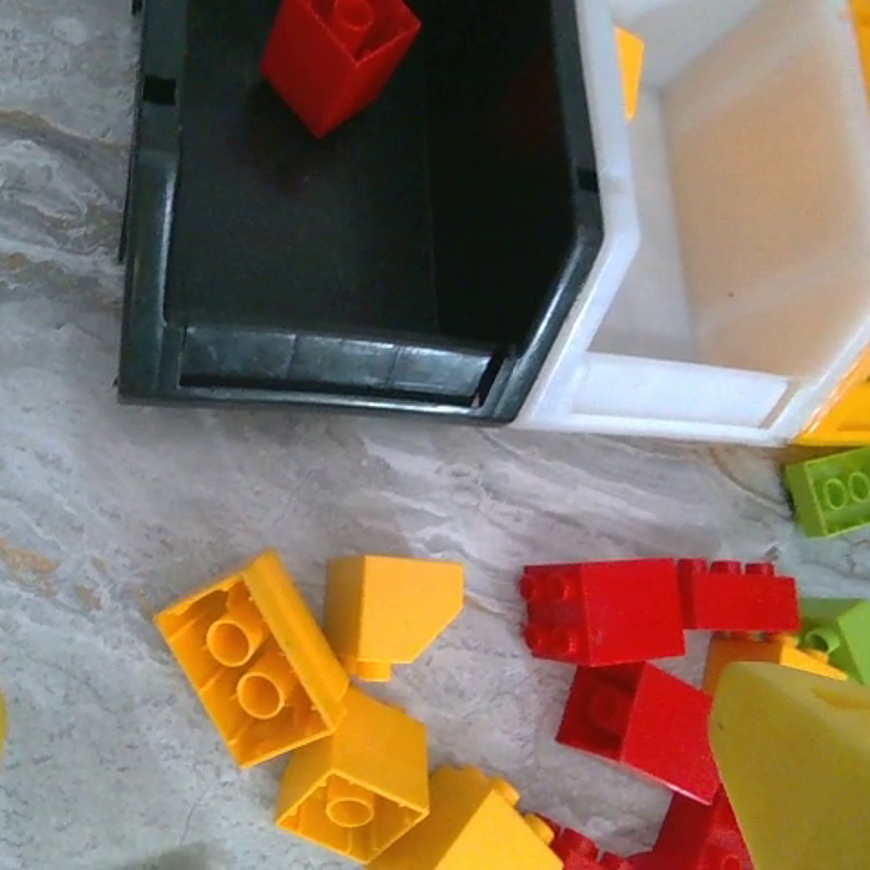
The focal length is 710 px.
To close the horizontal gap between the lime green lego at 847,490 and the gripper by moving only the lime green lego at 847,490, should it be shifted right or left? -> left
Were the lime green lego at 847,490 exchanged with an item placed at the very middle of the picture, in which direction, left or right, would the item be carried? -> right
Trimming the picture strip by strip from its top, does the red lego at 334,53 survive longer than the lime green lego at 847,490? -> no
